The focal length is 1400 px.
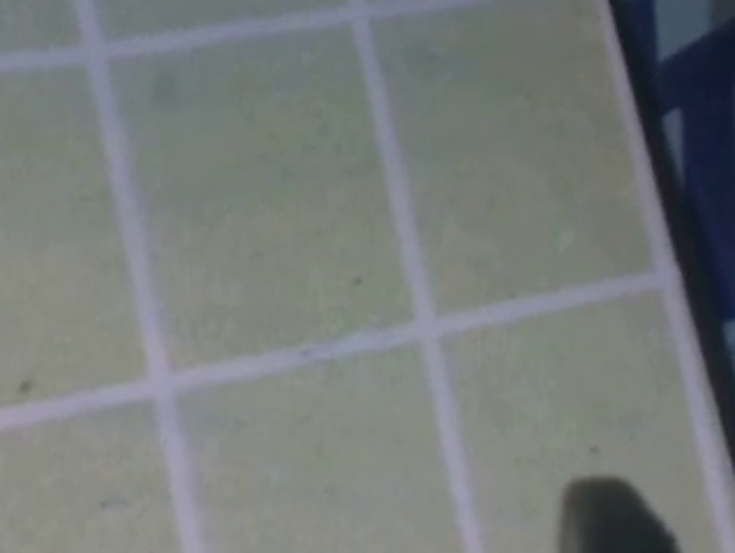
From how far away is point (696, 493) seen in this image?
0.690 feet

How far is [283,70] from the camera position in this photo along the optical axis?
20.4 centimetres

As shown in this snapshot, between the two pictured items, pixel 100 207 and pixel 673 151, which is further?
pixel 673 151

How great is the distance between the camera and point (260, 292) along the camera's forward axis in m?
0.197

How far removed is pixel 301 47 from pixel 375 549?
73 millimetres

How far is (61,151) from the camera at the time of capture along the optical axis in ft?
0.634

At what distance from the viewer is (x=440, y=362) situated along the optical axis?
0.203m

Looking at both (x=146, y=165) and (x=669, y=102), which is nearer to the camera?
(x=146, y=165)

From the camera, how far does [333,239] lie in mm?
202

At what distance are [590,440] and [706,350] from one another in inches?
0.92

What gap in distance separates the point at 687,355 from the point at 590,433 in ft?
0.066

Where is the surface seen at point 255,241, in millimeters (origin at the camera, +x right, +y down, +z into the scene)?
(-16, -5, 198)

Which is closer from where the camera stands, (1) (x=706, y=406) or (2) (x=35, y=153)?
(2) (x=35, y=153)

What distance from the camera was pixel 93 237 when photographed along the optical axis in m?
0.192

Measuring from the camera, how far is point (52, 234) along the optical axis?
0.191 meters

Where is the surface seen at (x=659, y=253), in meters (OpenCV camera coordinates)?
(0.044, -0.003, 0.215)

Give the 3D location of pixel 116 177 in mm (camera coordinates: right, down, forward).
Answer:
(-35, -14, 195)

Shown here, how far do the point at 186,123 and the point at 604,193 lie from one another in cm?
6.4

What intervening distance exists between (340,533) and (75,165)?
0.063m

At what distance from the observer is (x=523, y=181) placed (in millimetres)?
211
